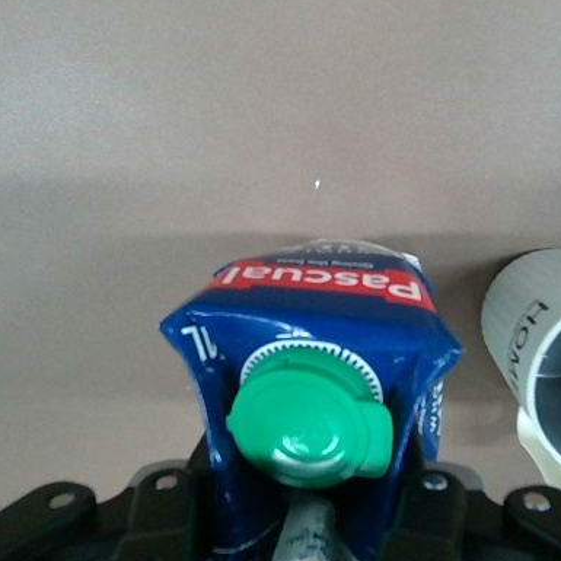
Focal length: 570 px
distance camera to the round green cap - 11 centimetres.
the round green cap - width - 3 centimetres.
